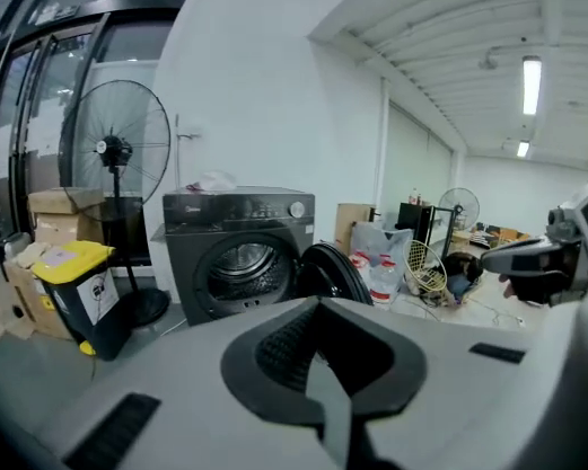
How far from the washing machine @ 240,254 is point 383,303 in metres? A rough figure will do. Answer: 1.3
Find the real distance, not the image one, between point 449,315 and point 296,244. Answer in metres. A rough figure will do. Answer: 2.0
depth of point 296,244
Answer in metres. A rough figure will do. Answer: 0.8
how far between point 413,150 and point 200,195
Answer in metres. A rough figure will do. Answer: 3.3
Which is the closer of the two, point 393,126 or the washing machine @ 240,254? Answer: washing machine @ 240,254
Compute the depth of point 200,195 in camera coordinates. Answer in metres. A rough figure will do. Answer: 0.6
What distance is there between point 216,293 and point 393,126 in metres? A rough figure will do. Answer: 2.9
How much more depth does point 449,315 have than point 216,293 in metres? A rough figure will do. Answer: 0.6
